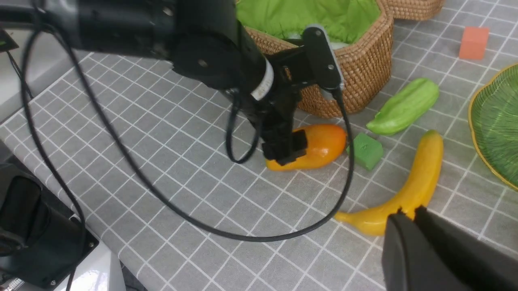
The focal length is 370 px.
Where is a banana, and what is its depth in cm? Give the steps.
Pixel: (418, 182)
Edge pixels: (358, 230), (443, 154)
Size in pixels = √((443 - 358)² + (230 - 154)²) = 114 px
Real size ≈ 15.2 cm
Depth = focal length × real size / size in pixels = 370 × 15.2 / 114 = 49.3 cm
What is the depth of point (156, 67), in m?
0.808
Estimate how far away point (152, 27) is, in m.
0.270
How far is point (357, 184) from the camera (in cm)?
52.1
